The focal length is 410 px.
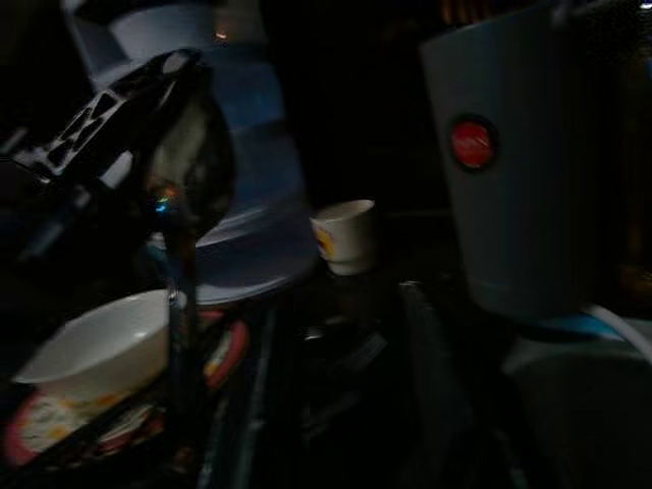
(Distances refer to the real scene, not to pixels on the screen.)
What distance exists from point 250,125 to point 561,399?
43.8 cm

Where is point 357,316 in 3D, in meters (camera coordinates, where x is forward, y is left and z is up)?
(0.434, -0.034, -0.084)

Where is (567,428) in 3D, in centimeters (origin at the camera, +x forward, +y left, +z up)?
(33.3, -19.9, -15.7)

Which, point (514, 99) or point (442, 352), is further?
point (514, 99)

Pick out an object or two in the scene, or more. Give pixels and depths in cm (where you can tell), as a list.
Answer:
- small cup [347,236]: 51.9 cm
- spoon [193,162]

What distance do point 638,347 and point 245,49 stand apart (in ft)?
1.719

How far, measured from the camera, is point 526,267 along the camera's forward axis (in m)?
0.338

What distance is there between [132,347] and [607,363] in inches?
15.55

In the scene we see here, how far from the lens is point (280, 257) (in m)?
0.560

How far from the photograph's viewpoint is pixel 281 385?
7.3 cm

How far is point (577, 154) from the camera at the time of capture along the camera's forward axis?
0.303m

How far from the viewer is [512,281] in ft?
1.143

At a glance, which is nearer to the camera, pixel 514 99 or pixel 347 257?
pixel 514 99

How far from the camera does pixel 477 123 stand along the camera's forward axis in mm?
314

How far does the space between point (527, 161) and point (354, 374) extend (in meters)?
0.215

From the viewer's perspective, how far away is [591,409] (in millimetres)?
326

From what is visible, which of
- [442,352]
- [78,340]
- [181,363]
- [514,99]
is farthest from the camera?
[78,340]

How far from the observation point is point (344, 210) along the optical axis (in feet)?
1.853
